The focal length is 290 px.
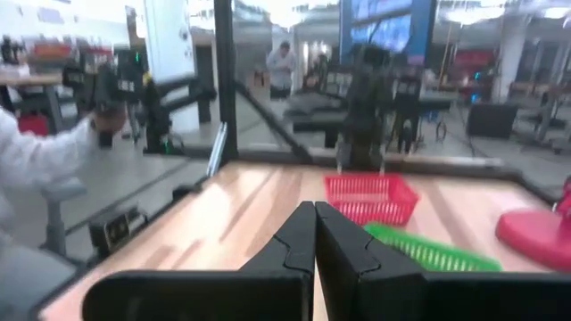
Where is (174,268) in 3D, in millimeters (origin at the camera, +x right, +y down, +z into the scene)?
(-155, 146, 395)

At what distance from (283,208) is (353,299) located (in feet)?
1.653

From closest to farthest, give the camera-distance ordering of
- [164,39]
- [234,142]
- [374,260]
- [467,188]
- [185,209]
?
[374,260] → [185,209] → [467,188] → [234,142] → [164,39]

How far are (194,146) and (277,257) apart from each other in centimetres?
84.5

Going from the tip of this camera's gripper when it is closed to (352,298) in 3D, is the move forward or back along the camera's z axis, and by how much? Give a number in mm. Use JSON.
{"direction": "back", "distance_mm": 46}

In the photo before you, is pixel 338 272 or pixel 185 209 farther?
pixel 185 209

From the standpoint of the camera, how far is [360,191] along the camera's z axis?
60.6 centimetres

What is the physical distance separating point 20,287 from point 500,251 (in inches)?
25.95

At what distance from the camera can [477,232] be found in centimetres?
48.5

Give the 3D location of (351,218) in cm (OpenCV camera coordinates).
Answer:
(11.4, 10.0, 51.3)

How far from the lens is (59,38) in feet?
10.185

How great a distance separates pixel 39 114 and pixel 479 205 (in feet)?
8.811

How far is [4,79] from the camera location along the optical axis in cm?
186.7

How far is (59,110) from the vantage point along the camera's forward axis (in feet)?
7.053

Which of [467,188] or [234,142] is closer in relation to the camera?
[467,188]

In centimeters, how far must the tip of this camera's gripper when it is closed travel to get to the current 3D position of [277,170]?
64.7

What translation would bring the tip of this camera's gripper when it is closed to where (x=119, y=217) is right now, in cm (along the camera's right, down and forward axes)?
(-26.0, 6.3, 31.8)

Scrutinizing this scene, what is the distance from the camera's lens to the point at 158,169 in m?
0.772

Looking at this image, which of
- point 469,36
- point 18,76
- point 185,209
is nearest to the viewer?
point 185,209

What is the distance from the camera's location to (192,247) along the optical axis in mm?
441

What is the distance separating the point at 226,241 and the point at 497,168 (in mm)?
707

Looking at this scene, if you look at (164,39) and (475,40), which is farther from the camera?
(164,39)

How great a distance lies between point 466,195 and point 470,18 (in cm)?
167.5

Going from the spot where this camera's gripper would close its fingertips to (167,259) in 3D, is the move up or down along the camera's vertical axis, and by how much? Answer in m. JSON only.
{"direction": "down", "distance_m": 0.121}

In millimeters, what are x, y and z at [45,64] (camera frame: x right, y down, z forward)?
(-1893, -766, 2248)

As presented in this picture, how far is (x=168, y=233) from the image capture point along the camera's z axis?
18.69 inches

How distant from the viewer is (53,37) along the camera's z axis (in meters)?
3.070
